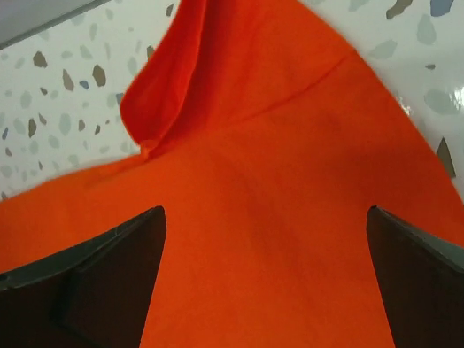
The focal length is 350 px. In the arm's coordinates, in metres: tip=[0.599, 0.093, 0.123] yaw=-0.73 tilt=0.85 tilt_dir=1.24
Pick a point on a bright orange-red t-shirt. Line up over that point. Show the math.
Bright orange-red t-shirt: at (272, 136)
Spot straight below the gripper: (322, 186)
Error right in the picture ≈ -0.034 m
Error up in the picture ≈ 0.032 m
Picture right, in the arm's axes = (cos(yaw), sin(yaw)) = (cos(-0.73), sin(-0.73)) = (0.745, -0.667)
Picture up, in the arm's axes = (-sin(yaw), cos(yaw)) = (0.667, 0.745)
Move = error right × picture right + error up × picture up = -0.034 × (0.745, -0.667) + 0.032 × (0.667, 0.745) = (-0.004, 0.047) m
New position = tip + move = (0.599, 0.093) + (-0.004, 0.047) = (0.595, 0.140) m
Distance to move = √((-0.004)² + 0.047²) = 0.047 m
Lined up already (within 0.02 m)? 0.047 ≥ 0.02, so no
